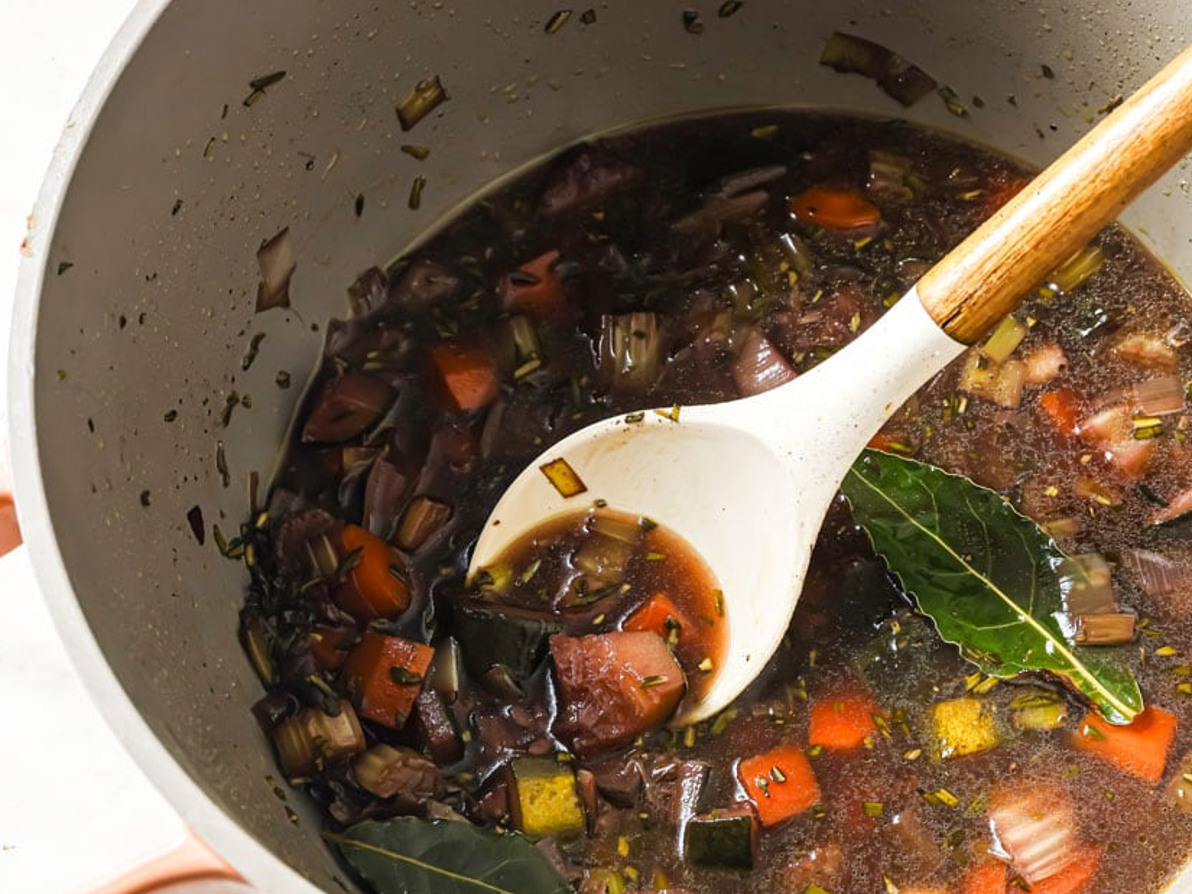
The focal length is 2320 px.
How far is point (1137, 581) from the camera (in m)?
0.472
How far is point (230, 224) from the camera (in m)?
0.460
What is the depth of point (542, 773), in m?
0.452
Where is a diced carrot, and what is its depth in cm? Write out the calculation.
Pixel: (1130, 741)
Endpoints: (1071, 735), (1171, 745)
Size in pixels = √((1171 - 1071)² + (745 - 735)²) = 100 px
Physical size ≈ 2.0 cm
Distance = focal length × physical size / size in pixels = 2320 × 2.0 / 100 = 46.4 cm
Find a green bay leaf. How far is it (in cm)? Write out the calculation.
Pixel: (983, 578)
Endpoints: (858, 459), (1132, 715)
Size in pixels = √((1132 - 858)² + (715 - 459)²) = 375 px
Physical size ≈ 7.5 cm
Distance = focal length × physical size / size in pixels = 2320 × 7.5 / 375 = 46.4 cm
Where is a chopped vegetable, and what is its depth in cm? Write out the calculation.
Pixel: (613, 686)
Endpoints: (558, 693), (685, 679)
Size in pixels = √((685 - 558)² + (693 - 679)²) = 128 px
Physical size ≈ 2.5 cm
Distance = focal length × physical size / size in pixels = 2320 × 2.5 / 128 = 45.3 cm
